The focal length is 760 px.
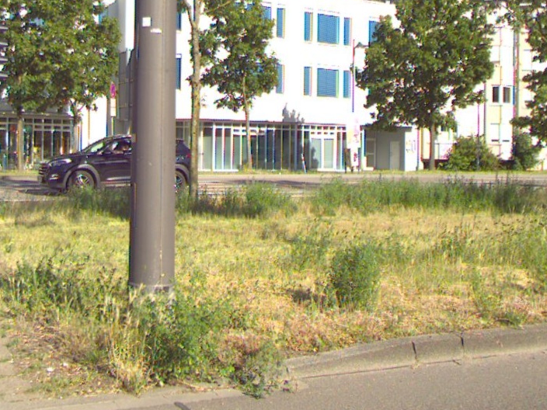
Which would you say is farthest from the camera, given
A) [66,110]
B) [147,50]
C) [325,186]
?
[66,110]

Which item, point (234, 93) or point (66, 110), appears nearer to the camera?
point (234, 93)

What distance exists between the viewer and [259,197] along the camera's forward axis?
15.1m

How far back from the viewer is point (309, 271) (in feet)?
25.9

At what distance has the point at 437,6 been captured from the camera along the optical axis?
131 ft

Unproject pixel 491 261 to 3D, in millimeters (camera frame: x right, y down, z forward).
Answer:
(2220, 543, 8394)

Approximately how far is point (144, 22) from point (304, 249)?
3818 millimetres

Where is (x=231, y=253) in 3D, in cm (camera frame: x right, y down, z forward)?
(-47, 50, 837)

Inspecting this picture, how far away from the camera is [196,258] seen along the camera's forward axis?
8.72 metres

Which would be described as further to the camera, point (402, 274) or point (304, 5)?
point (304, 5)

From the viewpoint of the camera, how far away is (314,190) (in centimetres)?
1608

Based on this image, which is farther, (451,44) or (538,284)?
(451,44)

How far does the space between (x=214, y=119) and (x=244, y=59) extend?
1929 centimetres

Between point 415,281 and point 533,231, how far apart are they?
5.24 feet

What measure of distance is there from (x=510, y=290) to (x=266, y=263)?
2255mm

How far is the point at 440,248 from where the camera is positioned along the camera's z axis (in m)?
8.95

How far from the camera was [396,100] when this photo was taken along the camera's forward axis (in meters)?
39.7

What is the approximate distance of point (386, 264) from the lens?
8.15m

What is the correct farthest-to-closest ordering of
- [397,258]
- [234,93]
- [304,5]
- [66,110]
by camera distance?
[304,5] > [66,110] > [234,93] > [397,258]

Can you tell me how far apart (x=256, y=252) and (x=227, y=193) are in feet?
21.3

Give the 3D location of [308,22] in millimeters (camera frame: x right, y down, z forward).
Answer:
(2147, -11037, 48221)

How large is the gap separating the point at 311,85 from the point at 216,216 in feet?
119

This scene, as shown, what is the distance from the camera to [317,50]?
48797 millimetres
